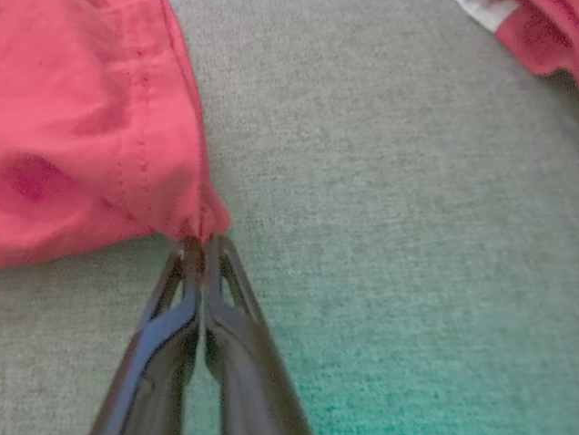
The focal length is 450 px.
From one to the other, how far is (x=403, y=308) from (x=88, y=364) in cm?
7.5

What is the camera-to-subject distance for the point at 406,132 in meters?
0.136

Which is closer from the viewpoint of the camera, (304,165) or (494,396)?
(494,396)

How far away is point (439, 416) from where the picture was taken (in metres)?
0.100

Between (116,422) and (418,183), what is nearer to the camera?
(116,422)

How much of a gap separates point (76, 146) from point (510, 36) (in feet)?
0.444

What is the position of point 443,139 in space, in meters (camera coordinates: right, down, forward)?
(0.042, -0.022, 0.135)

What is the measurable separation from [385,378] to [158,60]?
0.352ft

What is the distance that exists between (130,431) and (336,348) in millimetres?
57

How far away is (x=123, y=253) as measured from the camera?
115mm

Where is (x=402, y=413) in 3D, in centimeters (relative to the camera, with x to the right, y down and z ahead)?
(2.3, 4.1, 10.0)

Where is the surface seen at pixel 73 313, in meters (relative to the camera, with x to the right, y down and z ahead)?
(-0.054, 0.024, 0.106)

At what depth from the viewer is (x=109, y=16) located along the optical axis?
148 mm

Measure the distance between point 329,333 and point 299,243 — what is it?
0.023 meters

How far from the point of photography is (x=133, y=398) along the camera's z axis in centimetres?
6.2

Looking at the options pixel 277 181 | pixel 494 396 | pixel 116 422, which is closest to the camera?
pixel 116 422

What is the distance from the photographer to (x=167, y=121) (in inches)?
4.42

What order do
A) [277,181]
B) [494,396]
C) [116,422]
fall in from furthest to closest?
[277,181] → [494,396] → [116,422]

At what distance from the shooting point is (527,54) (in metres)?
0.149

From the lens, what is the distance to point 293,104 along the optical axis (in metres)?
0.142

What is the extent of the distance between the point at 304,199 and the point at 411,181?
28 mm

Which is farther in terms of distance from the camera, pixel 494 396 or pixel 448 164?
pixel 448 164

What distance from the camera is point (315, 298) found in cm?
11.1
